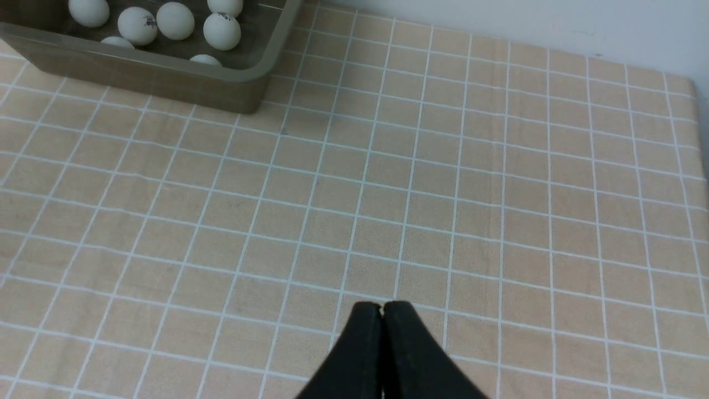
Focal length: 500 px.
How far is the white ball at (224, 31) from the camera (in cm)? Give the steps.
True size ≈ 3.9 cm
Endpoints: (203, 31), (240, 31)
Size in pixels = 240 - 203 = 37 px
Depth = focal length · true size / size in pixels = 500 · 3.9 / 37 = 52.7 cm
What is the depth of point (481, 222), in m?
0.499
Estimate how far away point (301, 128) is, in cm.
53.6
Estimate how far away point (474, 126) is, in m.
0.556
